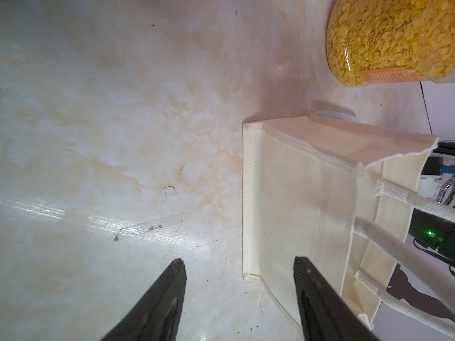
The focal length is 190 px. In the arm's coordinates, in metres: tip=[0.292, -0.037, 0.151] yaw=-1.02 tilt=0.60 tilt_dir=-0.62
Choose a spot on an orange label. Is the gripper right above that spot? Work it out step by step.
Orange label: pixel (388, 75)
Where the gripper would land: (169, 185)
Offset right in the picture ≈ 0.273 m
Offset up in the picture ≈ 0.116 m
Picture right, in the arm's axes = (cos(yaw), sin(yaw)) = (cos(-1.02), sin(-1.02)) = (0.523, -0.852)
Picture up, in the arm's axes = (-sin(yaw), cos(yaw)) = (0.852, 0.523)
Move = offset right · picture right + offset up · picture up = 0.273 · (0.523, -0.852) + 0.116 · (0.852, 0.523) = (0.242, -0.172) m
Goal = tip + move = (0.292, -0.037) + (0.242, -0.172) = (0.534, -0.209) m
Length of the move = √(0.242² + (-0.172)²) = 0.297 m
Lined up (within 0.02 m)? 0.297 ≥ 0.02, so no
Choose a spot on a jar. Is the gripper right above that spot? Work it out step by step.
Jar: pixel (399, 38)
Where the gripper would land: (169, 185)
Offset right in the picture ≈ 0.242 m
Offset up in the picture ≈ 0.148 m
Picture right, in the arm's axes = (cos(yaw), sin(yaw)) = (cos(-1.02), sin(-1.02)) = (0.523, -0.852)
Picture up, in the arm's axes = (-sin(yaw), cos(yaw)) = (0.852, 0.523)
Move = offset right · picture right + offset up · picture up = 0.242 · (0.523, -0.852) + 0.148 · (0.852, 0.523) = (0.253, -0.129) m
Goal = tip + move = (0.292, -0.037) + (0.253, -0.129) = (0.545, -0.166) m
Length of the move = √(0.253² + (-0.129)²) = 0.284 m
Lined up (within 0.02 m)? 0.284 ≥ 0.02, so no
